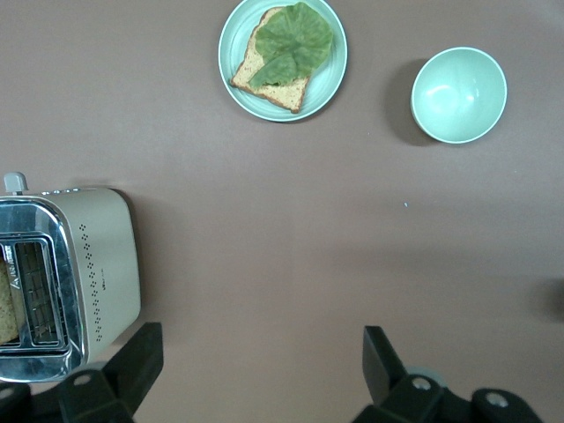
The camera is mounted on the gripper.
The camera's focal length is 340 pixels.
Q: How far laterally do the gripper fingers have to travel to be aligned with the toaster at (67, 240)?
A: Approximately 26.4 cm to the left.
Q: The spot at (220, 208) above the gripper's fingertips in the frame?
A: Yes.
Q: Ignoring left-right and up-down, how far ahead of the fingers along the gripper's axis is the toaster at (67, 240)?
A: Approx. 26.4 cm.
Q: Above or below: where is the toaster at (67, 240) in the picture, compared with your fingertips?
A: In the picture, the toaster at (67, 240) is above the fingertips.
